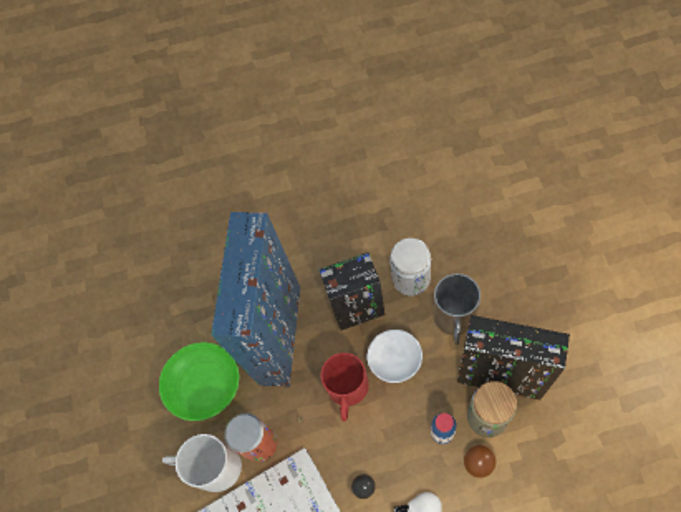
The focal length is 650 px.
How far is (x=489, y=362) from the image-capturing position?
1.028 m

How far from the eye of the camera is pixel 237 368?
4.016 feet

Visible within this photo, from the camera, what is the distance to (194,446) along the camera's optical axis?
1148mm

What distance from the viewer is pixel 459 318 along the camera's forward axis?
1151mm

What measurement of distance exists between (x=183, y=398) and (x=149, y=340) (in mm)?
143

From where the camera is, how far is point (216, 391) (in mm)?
1238

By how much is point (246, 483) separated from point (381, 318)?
15.50 inches

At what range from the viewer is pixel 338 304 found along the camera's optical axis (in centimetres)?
114.5

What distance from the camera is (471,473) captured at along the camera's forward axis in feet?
3.561

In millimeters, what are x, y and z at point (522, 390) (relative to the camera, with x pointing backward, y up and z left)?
(-1129, -242, -328)

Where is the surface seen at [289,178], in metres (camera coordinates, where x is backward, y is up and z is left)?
(-1.428, 0.163, 0.106)

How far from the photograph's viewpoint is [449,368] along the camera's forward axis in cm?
120.8

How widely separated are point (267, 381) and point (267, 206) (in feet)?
1.281
